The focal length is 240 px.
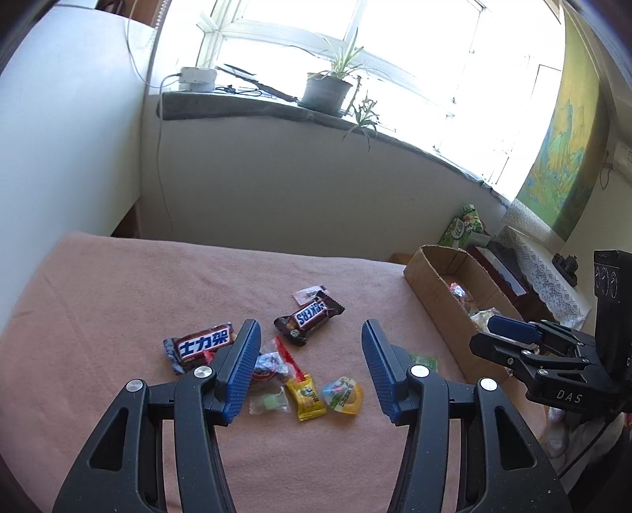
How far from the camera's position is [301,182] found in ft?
2.267

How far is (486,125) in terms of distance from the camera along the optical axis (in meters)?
1.335

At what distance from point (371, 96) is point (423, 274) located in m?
1.322

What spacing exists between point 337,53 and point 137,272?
756 mm

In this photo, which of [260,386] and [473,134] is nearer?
[260,386]

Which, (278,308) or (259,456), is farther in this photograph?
(278,308)

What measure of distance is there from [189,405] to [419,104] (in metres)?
1.771

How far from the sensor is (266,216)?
2.425 feet

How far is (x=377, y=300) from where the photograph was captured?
13.37 inches

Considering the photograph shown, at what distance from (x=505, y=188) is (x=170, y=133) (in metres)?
2.426

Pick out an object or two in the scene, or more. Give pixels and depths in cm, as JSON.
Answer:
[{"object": "yellow candy", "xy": [305, 396], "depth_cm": 19.8}, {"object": "cardboard box", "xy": [434, 291], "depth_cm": 32.7}, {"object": "pink cloth-covered table", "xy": [119, 284], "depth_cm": 22.9}, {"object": "potted plant", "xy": [327, 90], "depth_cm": 54.8}]

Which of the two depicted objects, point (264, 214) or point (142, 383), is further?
point (264, 214)

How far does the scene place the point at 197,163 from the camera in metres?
0.582

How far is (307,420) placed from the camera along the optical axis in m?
0.188

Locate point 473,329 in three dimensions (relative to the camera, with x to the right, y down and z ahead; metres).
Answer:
(0.206, 0.085, 0.252)

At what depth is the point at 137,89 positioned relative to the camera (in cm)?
36.7

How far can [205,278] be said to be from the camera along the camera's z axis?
28.3cm

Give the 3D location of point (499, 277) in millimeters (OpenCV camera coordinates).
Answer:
(720, 56, 727)
